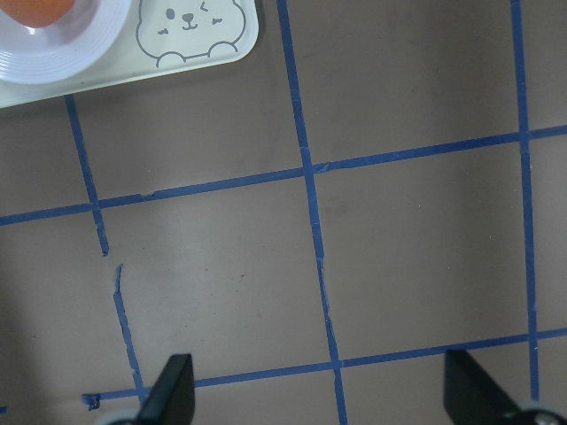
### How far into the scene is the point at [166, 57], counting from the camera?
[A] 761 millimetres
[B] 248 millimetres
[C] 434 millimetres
C

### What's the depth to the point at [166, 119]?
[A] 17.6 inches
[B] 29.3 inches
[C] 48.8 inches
A

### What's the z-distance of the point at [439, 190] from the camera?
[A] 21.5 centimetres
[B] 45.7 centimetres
B

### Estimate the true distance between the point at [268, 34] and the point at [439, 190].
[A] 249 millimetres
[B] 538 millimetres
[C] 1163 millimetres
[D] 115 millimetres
A

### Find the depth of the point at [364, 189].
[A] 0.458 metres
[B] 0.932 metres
A

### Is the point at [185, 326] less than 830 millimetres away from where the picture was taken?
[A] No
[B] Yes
B

